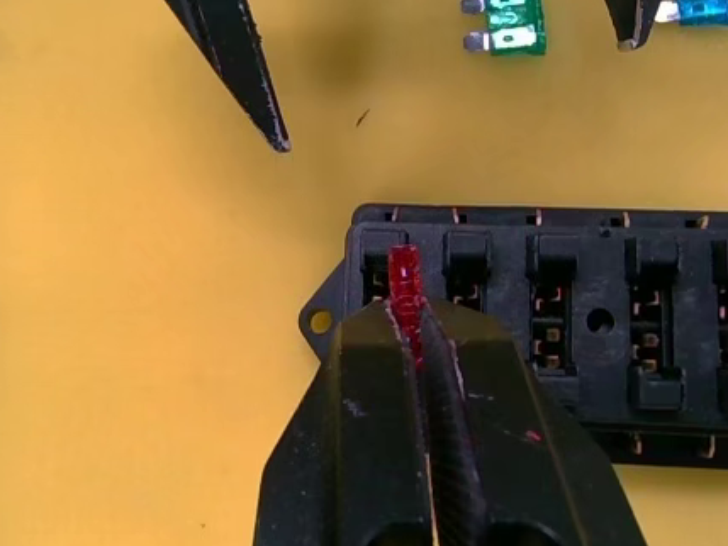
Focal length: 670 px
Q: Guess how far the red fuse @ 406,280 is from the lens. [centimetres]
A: 10.5 centimetres
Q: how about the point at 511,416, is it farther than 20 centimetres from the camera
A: No
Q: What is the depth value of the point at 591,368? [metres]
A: 0.121 metres
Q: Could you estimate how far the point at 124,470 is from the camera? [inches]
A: 5.6 inches
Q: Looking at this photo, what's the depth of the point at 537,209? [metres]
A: 0.141 metres
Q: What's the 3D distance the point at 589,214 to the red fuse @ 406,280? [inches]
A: 2.2 inches
